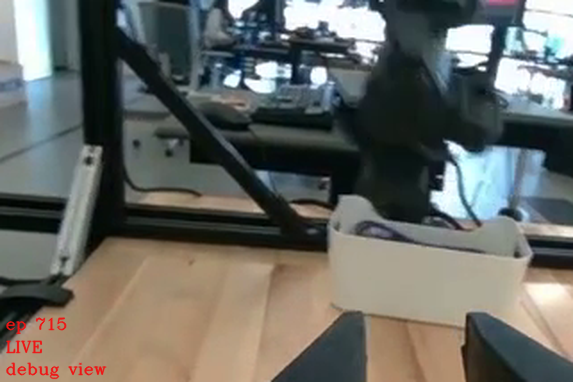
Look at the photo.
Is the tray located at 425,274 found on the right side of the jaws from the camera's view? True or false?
true
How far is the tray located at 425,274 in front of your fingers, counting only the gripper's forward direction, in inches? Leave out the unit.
15.8
